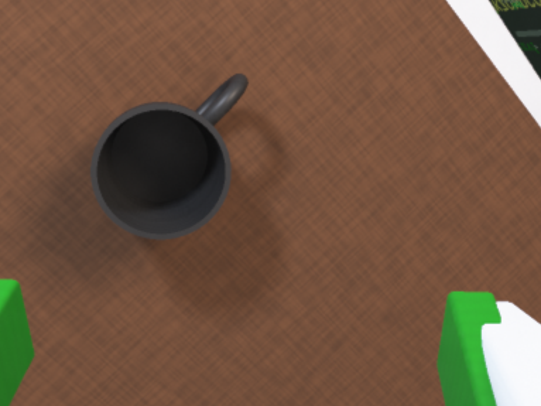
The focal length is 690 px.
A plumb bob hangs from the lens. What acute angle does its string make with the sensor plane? About 75°.
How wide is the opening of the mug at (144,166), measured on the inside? About 7.1 centimeters.
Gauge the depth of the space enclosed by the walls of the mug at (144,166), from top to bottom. About 6.8 centimeters.
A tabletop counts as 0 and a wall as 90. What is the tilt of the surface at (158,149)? About 0°.
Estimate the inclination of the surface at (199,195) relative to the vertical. About 5°.
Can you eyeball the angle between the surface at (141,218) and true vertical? About 3°.
